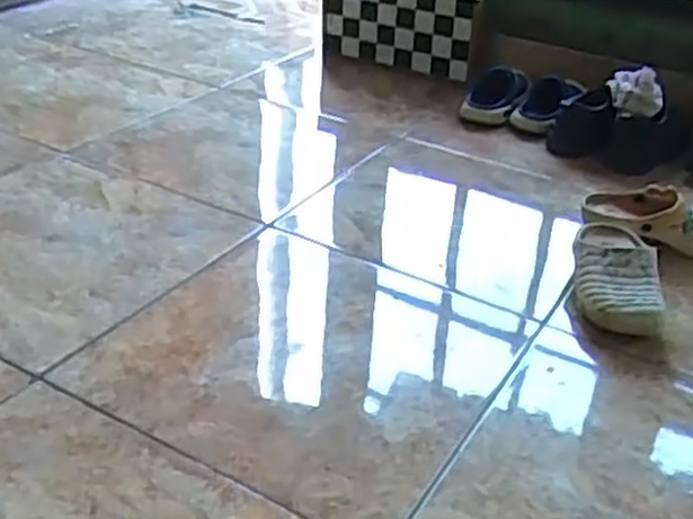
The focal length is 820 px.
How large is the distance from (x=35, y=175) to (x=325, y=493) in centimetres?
75.1

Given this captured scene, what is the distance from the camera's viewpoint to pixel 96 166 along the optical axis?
1260mm

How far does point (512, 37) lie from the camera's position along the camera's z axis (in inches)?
63.13

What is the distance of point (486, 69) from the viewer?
5.248 ft

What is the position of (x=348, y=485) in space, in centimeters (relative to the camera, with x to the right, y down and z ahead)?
(0.2, 20.4, 74.0)

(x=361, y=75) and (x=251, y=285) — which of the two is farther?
(x=361, y=75)

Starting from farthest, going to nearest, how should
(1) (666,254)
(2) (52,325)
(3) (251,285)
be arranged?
(1) (666,254) > (3) (251,285) > (2) (52,325)

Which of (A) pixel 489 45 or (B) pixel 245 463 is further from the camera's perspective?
(A) pixel 489 45

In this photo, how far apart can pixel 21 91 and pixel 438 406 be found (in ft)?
3.531

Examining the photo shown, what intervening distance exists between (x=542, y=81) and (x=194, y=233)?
756mm

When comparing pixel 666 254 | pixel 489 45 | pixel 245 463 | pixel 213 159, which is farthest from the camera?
pixel 489 45

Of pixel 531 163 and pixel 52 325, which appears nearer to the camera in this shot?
pixel 52 325

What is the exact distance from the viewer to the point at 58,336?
2.975ft

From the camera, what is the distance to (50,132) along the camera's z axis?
53.60 inches

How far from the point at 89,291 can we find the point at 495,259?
3.887ft

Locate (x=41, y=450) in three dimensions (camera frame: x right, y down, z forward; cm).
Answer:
(-28.1, 17.6, 75.8)

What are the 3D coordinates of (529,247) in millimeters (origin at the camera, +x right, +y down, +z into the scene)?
(428, -29, 1920)

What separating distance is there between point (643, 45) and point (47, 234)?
111.2cm

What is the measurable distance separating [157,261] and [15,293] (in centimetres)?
17.2

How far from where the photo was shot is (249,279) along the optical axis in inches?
40.48

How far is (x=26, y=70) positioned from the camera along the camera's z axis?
160.7cm

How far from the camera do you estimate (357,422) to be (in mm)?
807

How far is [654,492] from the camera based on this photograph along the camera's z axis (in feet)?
2.479
